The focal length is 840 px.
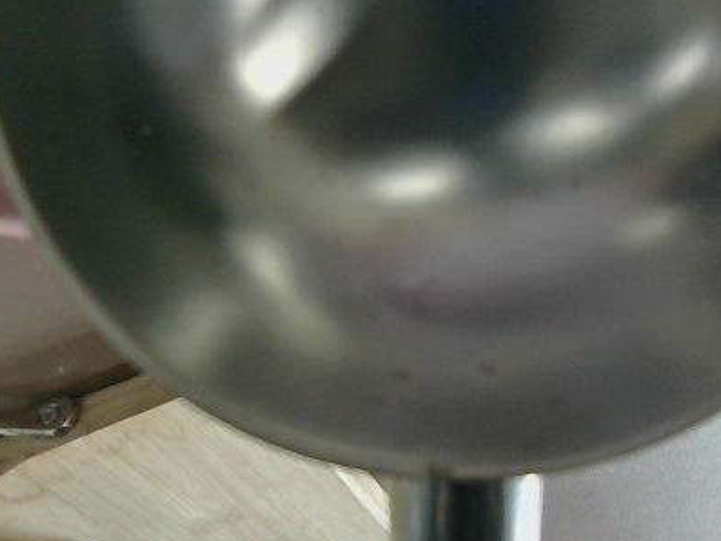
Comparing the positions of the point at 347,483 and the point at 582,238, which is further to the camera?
the point at 347,483

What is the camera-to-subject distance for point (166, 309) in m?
0.094

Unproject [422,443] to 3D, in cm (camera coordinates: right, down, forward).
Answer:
(0.7, 1.8, 8.9)

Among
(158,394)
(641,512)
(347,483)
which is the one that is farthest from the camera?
(641,512)

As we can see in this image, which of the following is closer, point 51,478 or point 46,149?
point 46,149

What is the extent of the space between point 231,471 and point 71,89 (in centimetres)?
21.7

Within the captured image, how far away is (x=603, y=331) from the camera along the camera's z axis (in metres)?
0.096

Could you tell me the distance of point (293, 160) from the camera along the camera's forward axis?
10.3 centimetres

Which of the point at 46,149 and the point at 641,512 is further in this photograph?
the point at 641,512

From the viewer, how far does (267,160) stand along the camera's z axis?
4.03 inches

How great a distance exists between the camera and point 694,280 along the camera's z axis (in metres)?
0.098

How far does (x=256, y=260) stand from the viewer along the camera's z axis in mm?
99

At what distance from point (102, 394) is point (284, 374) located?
19.2cm

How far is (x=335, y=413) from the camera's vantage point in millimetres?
91

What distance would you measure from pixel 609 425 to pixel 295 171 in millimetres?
47

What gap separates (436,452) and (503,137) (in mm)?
40

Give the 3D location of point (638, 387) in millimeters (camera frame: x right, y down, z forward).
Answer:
(31, 13, 94)

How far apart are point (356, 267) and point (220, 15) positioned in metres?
0.035

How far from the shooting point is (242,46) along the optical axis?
10.2 cm

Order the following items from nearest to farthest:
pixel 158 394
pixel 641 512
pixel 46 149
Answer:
1. pixel 46 149
2. pixel 158 394
3. pixel 641 512

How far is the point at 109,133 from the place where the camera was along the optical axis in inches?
3.73

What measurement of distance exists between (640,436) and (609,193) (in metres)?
0.029

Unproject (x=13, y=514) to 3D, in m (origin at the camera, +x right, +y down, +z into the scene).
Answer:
(-0.116, 0.081, 0.285)
